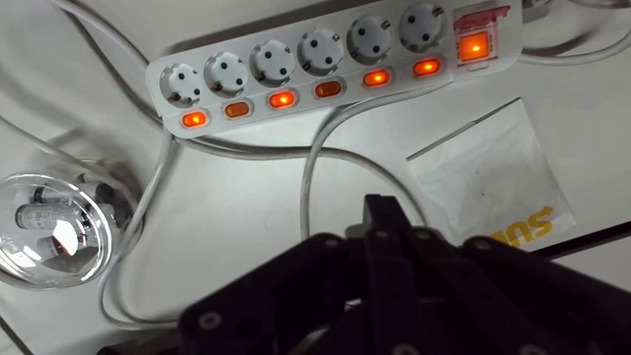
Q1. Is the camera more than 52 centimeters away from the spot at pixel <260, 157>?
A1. no

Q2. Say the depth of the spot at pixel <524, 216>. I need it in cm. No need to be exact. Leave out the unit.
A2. 38

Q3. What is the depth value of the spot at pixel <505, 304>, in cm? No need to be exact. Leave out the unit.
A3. 9

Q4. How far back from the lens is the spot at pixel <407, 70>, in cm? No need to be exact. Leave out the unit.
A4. 30

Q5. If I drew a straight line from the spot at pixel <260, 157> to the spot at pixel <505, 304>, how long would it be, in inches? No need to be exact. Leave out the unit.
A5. 12

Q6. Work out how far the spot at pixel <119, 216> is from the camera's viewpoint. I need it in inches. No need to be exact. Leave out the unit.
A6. 14

